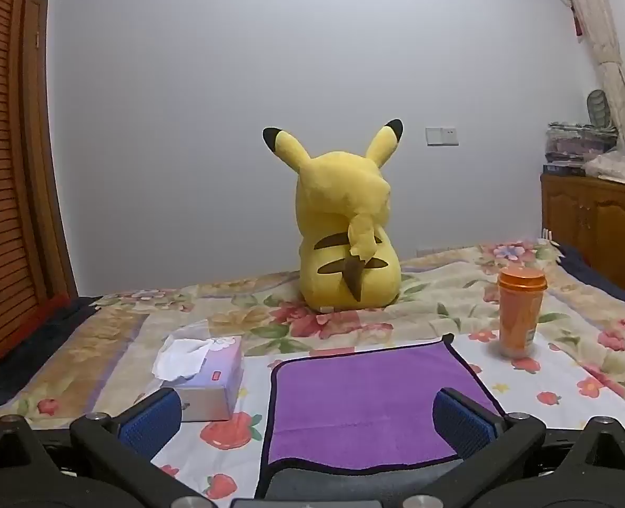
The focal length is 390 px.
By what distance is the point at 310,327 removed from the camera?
0.797 meters

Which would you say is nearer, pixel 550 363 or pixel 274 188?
pixel 550 363

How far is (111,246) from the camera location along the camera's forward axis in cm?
183.6

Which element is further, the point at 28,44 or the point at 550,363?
the point at 28,44

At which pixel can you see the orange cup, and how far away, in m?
(520, 313), 0.539 m

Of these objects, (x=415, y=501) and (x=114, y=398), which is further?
(x=114, y=398)

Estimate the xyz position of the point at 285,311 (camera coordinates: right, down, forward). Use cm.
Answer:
(-6.4, 13.7, 93.0)

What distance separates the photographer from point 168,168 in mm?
1782

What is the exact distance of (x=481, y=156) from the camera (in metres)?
1.881

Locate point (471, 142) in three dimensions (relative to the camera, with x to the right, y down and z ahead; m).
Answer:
(0.815, -0.595, 1.862)

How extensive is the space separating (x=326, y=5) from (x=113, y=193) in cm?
141.2

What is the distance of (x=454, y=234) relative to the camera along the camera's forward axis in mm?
1966

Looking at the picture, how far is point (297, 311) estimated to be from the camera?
0.922 m

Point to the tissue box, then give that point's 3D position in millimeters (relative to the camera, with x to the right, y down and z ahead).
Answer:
[208,377], at (-136, 158, 477)

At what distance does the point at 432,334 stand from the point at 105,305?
83.9cm

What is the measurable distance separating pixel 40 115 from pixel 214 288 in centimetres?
144.8

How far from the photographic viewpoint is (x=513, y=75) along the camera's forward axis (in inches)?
70.36

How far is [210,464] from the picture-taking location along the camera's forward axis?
38.9cm

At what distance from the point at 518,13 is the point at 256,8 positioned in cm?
144.6
